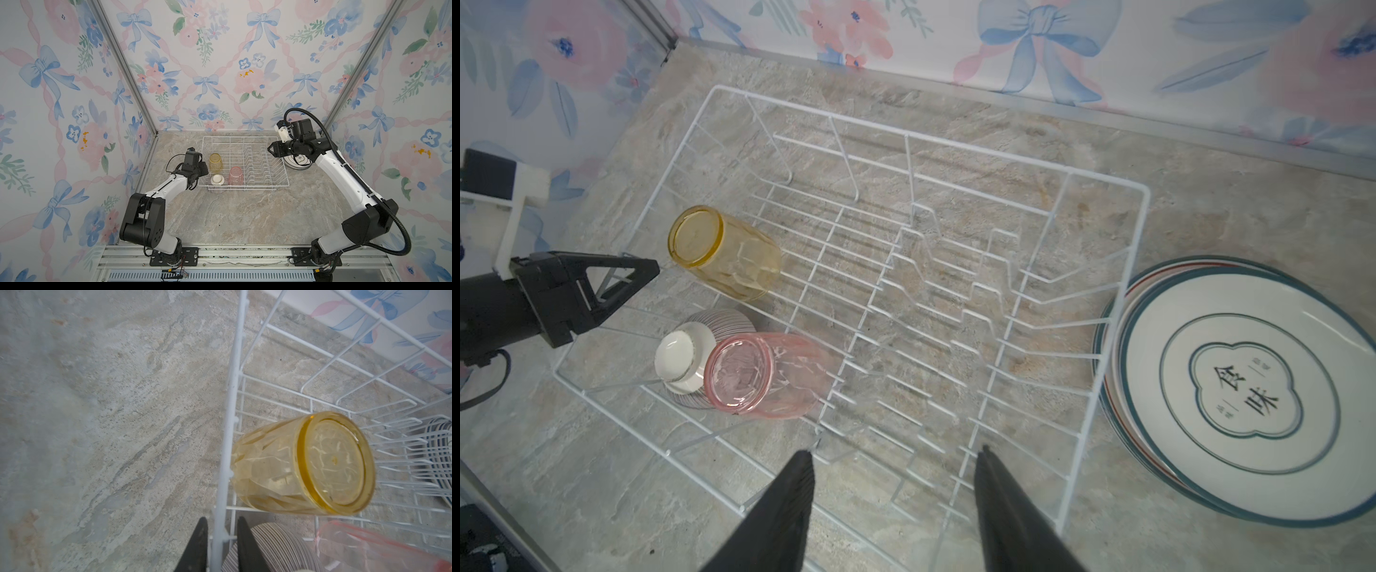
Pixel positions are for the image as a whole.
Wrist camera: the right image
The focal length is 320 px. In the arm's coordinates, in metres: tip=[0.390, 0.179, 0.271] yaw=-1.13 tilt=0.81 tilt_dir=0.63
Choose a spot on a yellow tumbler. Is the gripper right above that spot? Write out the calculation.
Yellow tumbler: at (723, 252)
Where the gripper would land: (939, 421)
Offset right in the image: about -0.196 m
Offset up in the image: about 0.149 m
Image right, in the arm's axes = (cos(yaw), sin(yaw)) = (cos(-1.13), sin(-1.13)) = (0.427, -0.904)
Image up, in the arm's axes = (-sin(yaw), cos(yaw)) = (0.904, 0.427)
Move = offset right * image right + offset up * image up = -0.196 * (0.427, -0.904) + 0.149 * (0.904, 0.427) = (0.051, 0.241) m
Target = tip + move = (0.390, 0.179) + (0.051, 0.241) = (0.441, 0.420) m
Length of the move = sqrt(0.051^2 + 0.241^2) = 0.246 m
Lined up (within 0.02 m)? 0.246 >= 0.02, so no
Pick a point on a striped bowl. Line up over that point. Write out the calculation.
Striped bowl: at (692, 356)
Where the gripper would land: (939, 421)
Offset right in the image: about -0.225 m
Offset up in the image: about 0.059 m
Image right, in the arm's axes = (cos(yaw), sin(yaw)) = (cos(-1.13), sin(-1.13)) = (0.427, -0.904)
Image up, in the arm's axes = (-sin(yaw), cos(yaw)) = (0.904, 0.427)
Move = offset right * image right + offset up * image up = -0.225 * (0.427, -0.904) + 0.059 * (0.904, 0.427) = (-0.043, 0.229) m
Target = tip + move = (0.390, 0.179) + (-0.043, 0.229) = (0.347, 0.408) m
Length of the move = sqrt((-0.043)^2 + 0.229^2) = 0.233 m
Lined up to begin with (within 0.02 m)? 0.233 >= 0.02, so no
